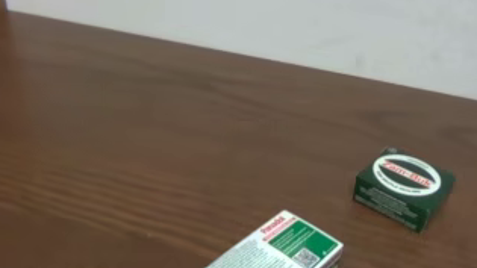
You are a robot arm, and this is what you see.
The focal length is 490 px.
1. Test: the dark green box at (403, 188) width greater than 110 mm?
no
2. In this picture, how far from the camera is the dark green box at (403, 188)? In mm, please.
383
